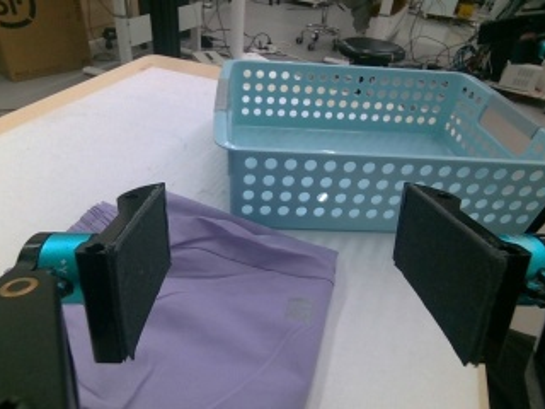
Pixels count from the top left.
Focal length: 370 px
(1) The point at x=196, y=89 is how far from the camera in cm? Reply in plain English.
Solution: Around 57.5 centimeters.
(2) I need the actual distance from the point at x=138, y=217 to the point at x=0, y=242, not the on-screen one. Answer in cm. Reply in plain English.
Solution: Roughly 26.8 centimeters.
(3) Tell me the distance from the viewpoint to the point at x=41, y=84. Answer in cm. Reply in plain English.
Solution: Approximately 212.8 centimeters.
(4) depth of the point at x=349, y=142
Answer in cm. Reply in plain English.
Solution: It's about 47.0 centimeters away.
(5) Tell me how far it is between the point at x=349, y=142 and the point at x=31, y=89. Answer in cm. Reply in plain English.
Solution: roughly 226.6 centimeters
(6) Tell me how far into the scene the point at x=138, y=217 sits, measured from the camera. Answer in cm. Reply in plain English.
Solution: About 8.1 centimeters.
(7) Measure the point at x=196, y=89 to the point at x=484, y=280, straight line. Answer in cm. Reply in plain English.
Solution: Roughly 56.1 centimeters in a straight line.
